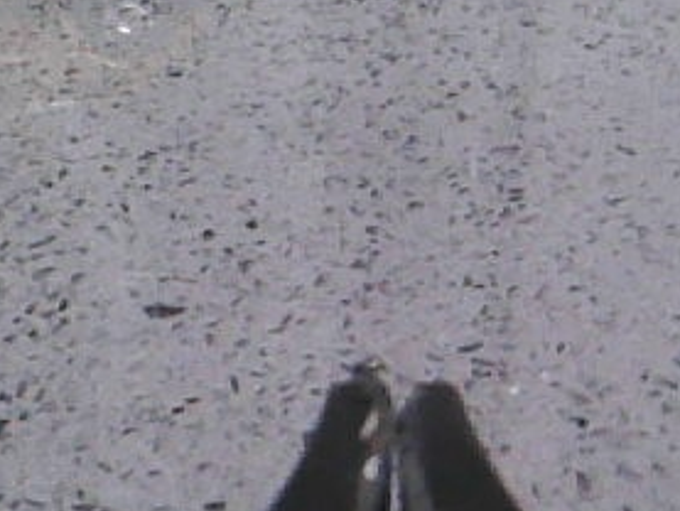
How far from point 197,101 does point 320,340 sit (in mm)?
69

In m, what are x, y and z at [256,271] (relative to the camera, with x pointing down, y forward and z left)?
(0.003, 0.200, 0.014)

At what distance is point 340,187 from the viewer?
21.5 cm

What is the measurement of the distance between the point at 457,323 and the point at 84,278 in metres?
0.06

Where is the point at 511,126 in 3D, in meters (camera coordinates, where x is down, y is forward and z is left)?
(-0.024, 0.227, -0.033)

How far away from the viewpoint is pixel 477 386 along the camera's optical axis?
7.08 inches

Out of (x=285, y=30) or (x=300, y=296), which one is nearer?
(x=300, y=296)

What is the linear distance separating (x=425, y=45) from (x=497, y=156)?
4.0 centimetres

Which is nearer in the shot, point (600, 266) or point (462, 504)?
point (462, 504)

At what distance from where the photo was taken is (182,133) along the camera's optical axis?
22.8cm

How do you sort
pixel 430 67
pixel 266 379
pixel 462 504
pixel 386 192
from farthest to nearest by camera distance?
pixel 430 67, pixel 386 192, pixel 266 379, pixel 462 504

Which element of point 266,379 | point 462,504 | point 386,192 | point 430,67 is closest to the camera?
point 462,504

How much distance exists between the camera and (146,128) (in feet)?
0.75

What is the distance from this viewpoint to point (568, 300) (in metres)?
0.19

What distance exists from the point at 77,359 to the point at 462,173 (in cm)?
7.5

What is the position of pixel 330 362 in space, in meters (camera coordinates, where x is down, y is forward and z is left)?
(0.016, 0.185, 0.001)

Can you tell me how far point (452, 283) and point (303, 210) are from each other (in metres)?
0.03

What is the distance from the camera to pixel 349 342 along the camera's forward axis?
187 millimetres

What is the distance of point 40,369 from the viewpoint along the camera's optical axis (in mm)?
186

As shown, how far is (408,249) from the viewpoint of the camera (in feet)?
0.66

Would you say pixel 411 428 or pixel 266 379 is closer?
pixel 411 428

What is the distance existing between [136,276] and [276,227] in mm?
25

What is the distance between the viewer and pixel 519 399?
0.18 m
